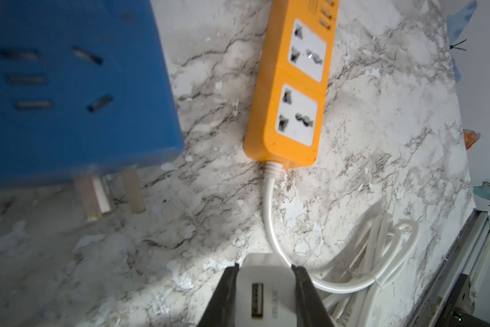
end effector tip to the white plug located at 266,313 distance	0.022 m
